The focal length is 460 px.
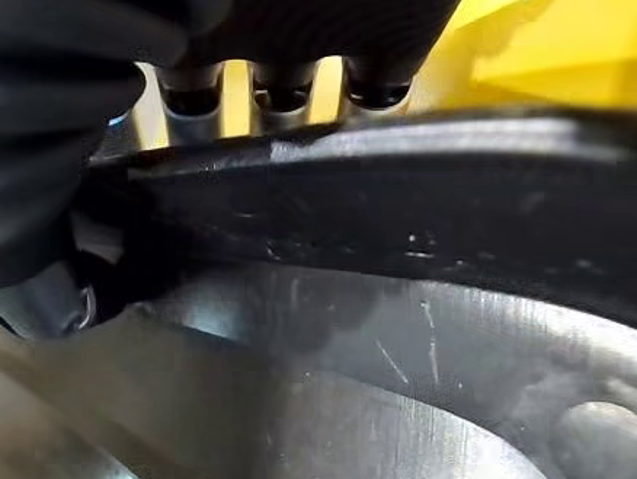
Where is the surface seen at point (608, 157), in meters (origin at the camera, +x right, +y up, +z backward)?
(0.034, 0.009, -0.061)

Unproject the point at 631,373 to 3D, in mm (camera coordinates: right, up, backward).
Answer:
(48, -21, -79)

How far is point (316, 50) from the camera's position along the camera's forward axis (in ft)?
0.294

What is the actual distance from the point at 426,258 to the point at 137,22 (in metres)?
0.057

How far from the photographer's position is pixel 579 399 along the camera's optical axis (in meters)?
0.079

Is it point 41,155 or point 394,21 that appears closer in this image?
point 41,155

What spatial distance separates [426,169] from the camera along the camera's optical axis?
0.074 meters

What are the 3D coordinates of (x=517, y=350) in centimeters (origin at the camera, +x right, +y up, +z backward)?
(3.3, -1.9, -8.3)

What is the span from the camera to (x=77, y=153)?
64 millimetres

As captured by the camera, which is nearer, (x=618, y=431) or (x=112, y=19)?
(x=112, y=19)

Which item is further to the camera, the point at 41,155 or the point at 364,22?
the point at 364,22

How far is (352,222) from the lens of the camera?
8.3cm

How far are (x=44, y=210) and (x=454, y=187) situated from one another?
6.3 cm

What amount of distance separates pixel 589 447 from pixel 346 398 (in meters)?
0.038

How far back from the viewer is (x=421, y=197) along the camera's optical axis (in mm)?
78

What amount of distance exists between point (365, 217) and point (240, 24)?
39 millimetres

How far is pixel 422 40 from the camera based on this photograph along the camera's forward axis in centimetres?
9.2

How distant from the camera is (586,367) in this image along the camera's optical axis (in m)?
0.080

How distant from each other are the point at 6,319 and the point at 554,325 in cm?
10.4

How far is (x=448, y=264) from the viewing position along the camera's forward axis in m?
0.083

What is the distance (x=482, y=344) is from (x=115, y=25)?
2.90 inches
